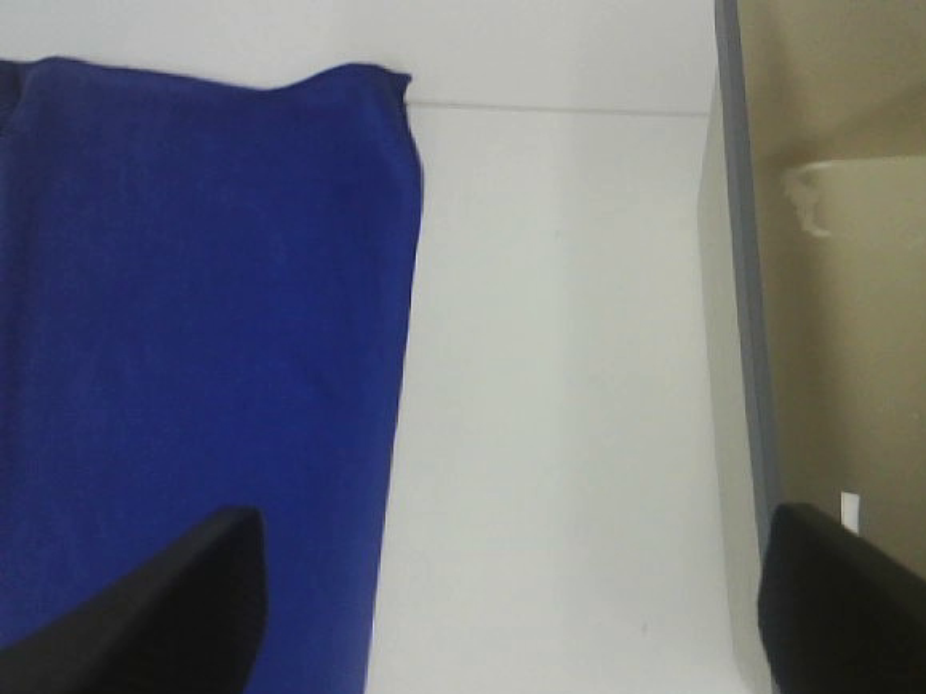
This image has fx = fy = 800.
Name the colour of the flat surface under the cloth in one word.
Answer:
White
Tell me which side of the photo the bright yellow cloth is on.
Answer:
The cloth is blue, and it's on the left.
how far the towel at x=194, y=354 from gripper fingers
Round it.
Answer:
0.43 meters
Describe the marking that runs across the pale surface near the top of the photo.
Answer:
A thin, straight grey line
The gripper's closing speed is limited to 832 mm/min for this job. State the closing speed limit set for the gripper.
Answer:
The gripper's closing speed limit is 832 mm/min.
